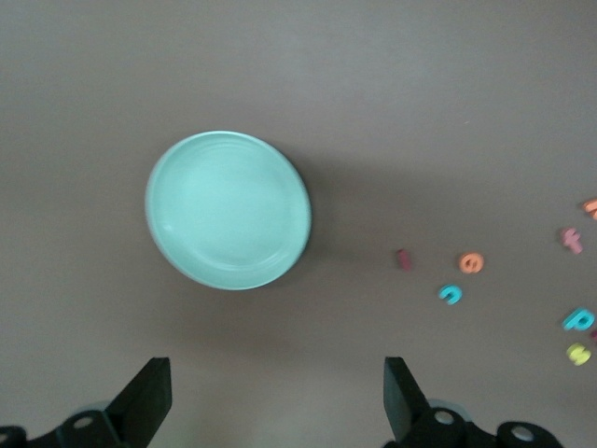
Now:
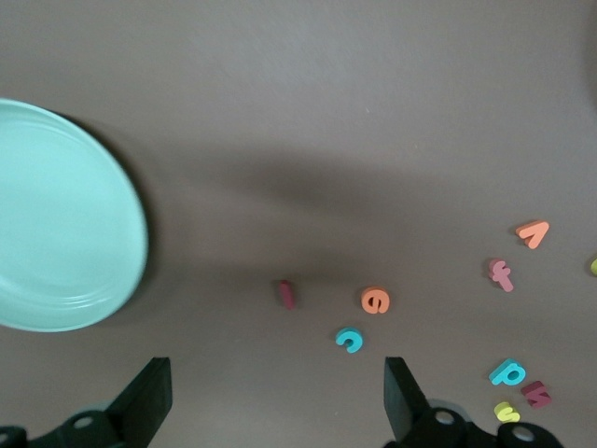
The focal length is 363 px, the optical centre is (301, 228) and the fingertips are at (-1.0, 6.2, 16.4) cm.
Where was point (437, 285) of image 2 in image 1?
[519, 249]
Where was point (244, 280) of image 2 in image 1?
[372, 250]
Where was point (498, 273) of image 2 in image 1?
[569, 239]
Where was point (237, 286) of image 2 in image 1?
[367, 255]
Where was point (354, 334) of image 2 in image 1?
[453, 289]
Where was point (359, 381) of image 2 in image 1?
[457, 327]
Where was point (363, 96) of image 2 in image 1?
[463, 111]
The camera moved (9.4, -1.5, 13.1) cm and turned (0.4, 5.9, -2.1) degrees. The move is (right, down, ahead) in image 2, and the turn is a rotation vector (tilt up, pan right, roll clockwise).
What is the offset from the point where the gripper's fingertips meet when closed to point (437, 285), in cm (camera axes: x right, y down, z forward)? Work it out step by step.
Match in image 1: (519, 249)
Lens distortion: small, but there's too little parallax to triangulate reliably
Estimated depth ≈ 33.6 cm
Right of the camera = (x − centre x) × depth / focal length = (437 − 301) × 33.6 / 363 = 12.6 cm
Down from the camera = (y − centre y) × depth / focal length = (285 − 228) × 33.6 / 363 = 5.3 cm
From the fingertips = (right, down, depth) − fingertips = (12.6, 5.3, 33.6) − (-1.0, 6.2, 16.4) = (13.6, -0.9, 17.2) cm
Is that point where the fingertips would close? no
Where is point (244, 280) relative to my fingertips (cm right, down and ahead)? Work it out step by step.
Match in image 1: (372, 250)
Lens distortion: small
Without the rotation = (372, 250) rotated by (-0.4, -5.9, 2.1) degrees = (333, 254)
Disparity in x = 333 − 244 = 89 px
Pixels from centre = 333 − 301 = 32 px
Depth = (focal length × move right − pixels from centre × move ahead) / disparity = (363 × 9.4 − 32 × 13.1) / 89 = (3412.2 − 419.2) / 89 = 2993 / 89 = 33.6 cm
Right of the camera = (x − centre x) × depth / focal length = (244 − 301) × 33.6 / 363 = -5.3 cm
Down from the camera = (y − centre y) × depth / focal length = (280 − 228) × 33.6 / 363 = 4.8 cm
From the fingertips = (right, down, depth) − fingertips = (-5.3, 4.8, 33.6) − (-1.0, 6.2, 16.4) = (-4.3, -1.4, 17.2) cm
Is that point where the fingertips would close? no
